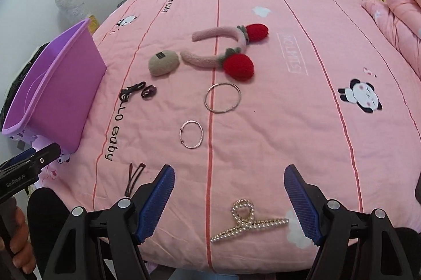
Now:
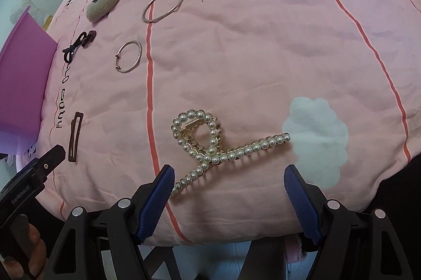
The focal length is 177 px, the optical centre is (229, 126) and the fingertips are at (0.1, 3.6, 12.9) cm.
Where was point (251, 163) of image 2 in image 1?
[265, 230]
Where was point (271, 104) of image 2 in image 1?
[283, 201]
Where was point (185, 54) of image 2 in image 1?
[238, 156]
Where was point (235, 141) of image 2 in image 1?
[258, 217]
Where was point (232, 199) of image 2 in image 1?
[249, 246]
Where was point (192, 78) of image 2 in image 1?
[240, 174]
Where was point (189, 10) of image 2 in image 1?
[243, 115]
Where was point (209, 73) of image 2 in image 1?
[252, 175]
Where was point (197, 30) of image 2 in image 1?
[248, 138]
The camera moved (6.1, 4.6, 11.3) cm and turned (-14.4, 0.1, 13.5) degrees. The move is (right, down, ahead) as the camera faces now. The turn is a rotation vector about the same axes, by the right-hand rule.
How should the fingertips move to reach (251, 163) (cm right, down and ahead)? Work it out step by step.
Same point in image 1: (265, 230)
Lens distortion: too large to triangulate
Estimated depth ~ 13.7 cm
Right of the camera = (x - centre x) * depth / focal length = (251 - 229) * 13.7 / 177 = 1.7 cm
Down from the camera = (y - centre y) * depth / focal length = (163 - 126) * 13.7 / 177 = 2.9 cm
Offset = (right, down, depth) - fingertips = (1.7, 2.9, 13.7) - (0.1, 3.6, 12.9) = (1.6, -0.7, 0.8) cm
Between the fingers? maybe
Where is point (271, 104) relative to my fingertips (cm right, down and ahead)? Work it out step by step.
Same point in image 1: (283, 201)
Lens distortion: too large to triangulate
Estimated depth ~ 14.2 cm
Right of the camera = (x - centre x) * depth / focal length = (271 - 229) * 14.2 / 177 = 3.4 cm
Down from the camera = (y - centre y) * depth / focal length = (104 - 126) * 14.2 / 177 = -1.8 cm
Offset = (right, down, depth) - fingertips = (3.4, -1.8, 14.2) - (0.1, 3.6, 12.9) = (3.3, -5.4, 1.3) cm
Between the fingers? no
